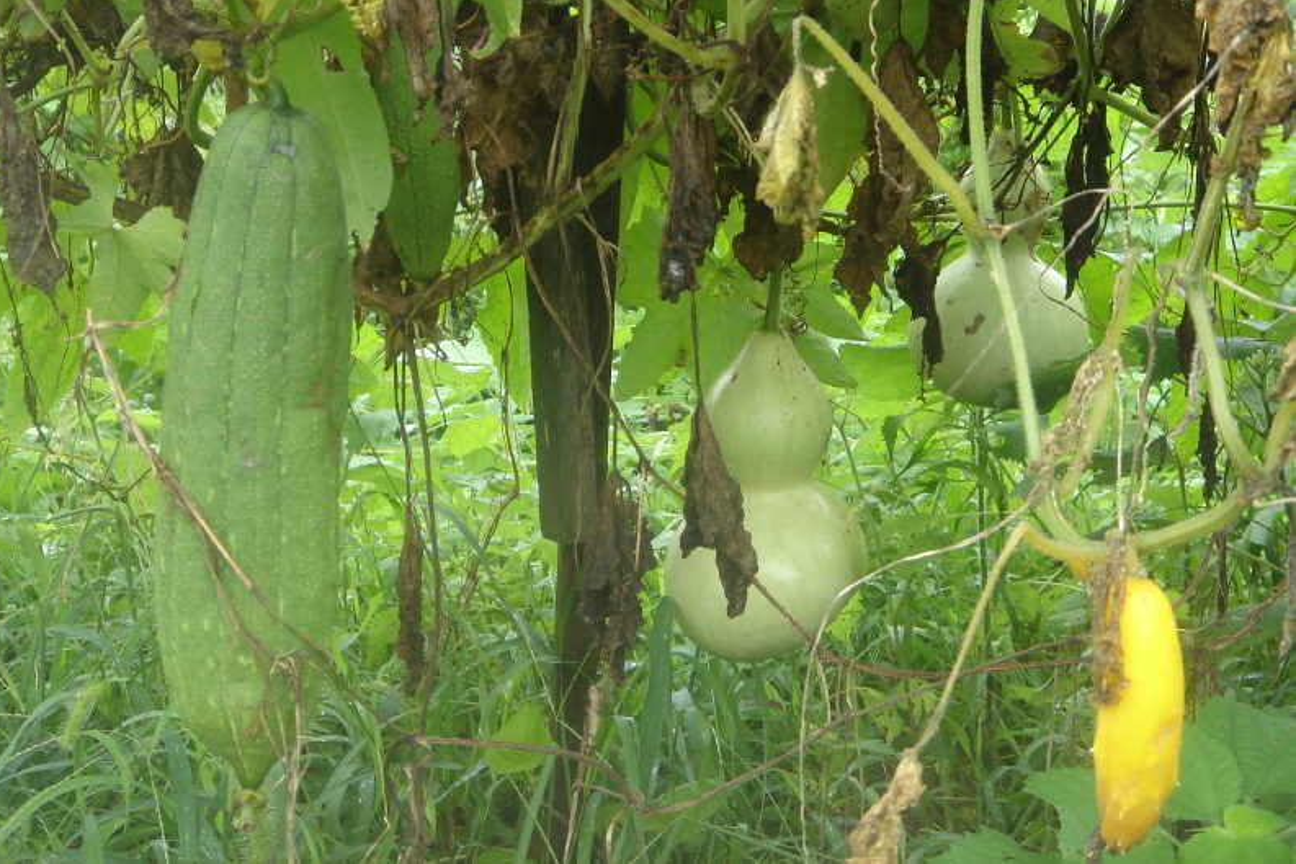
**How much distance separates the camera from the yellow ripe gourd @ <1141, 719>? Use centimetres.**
101.3 cm.

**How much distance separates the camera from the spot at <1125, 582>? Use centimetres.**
104.0 cm.

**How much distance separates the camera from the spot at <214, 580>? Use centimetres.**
136.3 cm.

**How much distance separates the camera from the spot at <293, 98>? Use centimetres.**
143.8 cm.

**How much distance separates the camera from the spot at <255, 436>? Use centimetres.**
136.6 cm.

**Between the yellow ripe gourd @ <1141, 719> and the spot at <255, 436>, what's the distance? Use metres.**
0.597 m.

